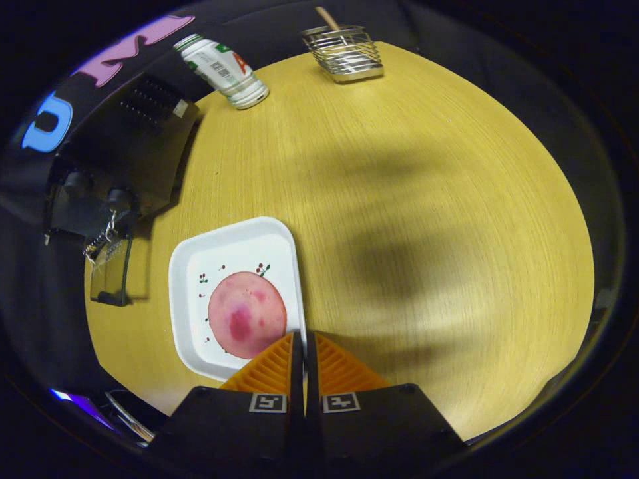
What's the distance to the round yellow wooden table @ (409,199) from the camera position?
About 15.3 cm
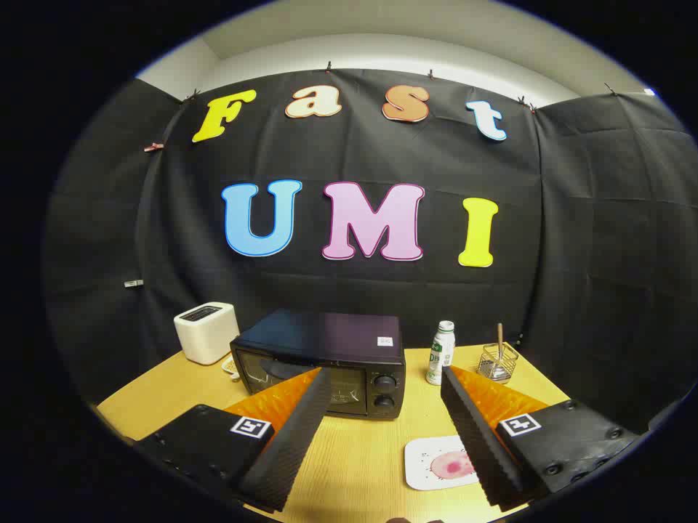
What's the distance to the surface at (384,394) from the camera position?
About 34.8 cm
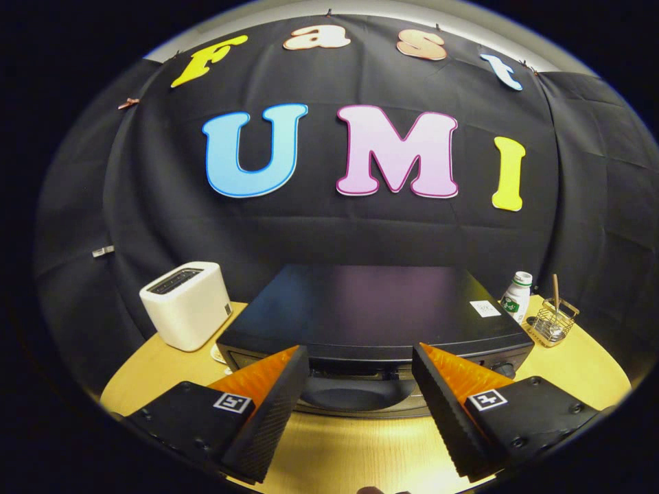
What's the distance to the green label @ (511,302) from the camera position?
About 30.2 cm
